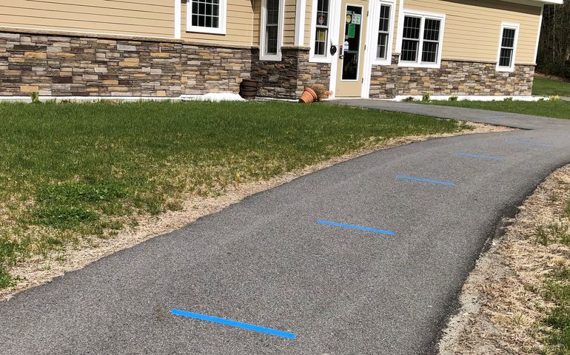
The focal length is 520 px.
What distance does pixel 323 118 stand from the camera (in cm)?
1224

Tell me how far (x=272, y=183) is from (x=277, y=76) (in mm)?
9995

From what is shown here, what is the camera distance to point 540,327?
349cm

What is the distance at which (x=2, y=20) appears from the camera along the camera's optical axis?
40.2 ft

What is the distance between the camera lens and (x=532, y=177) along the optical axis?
25.0 ft

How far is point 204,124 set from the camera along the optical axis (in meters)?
10.6

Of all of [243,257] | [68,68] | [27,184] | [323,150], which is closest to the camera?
[243,257]

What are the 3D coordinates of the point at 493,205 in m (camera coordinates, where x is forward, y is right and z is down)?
(6.26, 2.50, 0.33)

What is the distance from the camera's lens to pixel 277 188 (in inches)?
265

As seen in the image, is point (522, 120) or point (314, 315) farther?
point (522, 120)

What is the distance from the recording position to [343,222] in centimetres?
553

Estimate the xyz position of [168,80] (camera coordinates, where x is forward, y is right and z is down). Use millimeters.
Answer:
(14734, -3294, -2750)

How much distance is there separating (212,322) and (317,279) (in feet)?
3.42

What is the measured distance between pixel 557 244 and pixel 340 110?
9.46 meters

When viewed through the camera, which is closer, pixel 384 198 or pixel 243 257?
pixel 243 257

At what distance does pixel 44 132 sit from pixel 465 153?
7202 mm

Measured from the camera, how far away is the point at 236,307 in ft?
12.0

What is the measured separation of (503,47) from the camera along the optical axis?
22281 mm

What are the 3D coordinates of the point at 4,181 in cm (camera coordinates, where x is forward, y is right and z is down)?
(605, -325, 5)

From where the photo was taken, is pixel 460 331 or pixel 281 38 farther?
pixel 281 38

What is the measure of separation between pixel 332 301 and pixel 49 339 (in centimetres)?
189

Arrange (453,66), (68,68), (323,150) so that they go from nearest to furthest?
(323,150)
(68,68)
(453,66)

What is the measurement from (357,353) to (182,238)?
2322mm
